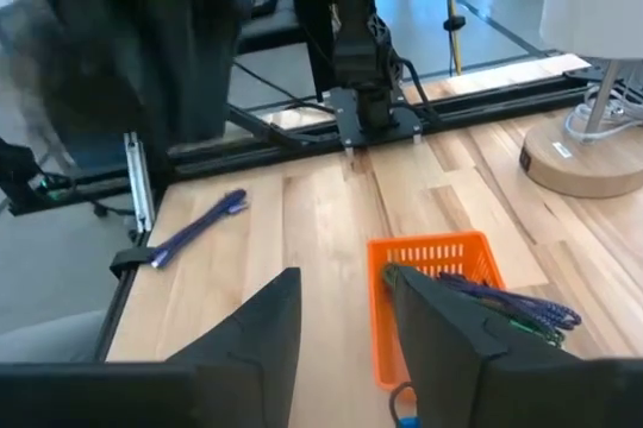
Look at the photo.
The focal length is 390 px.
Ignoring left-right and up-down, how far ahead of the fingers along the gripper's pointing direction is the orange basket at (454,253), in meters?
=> 0.250
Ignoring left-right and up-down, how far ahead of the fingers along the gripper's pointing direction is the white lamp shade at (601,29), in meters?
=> 0.284
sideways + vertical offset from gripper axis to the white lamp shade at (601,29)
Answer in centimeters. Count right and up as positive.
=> (+24.6, +9.2)
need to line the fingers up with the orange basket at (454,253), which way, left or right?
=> right
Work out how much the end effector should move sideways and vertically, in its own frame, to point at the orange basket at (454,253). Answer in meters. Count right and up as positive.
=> (+0.127, -0.114)
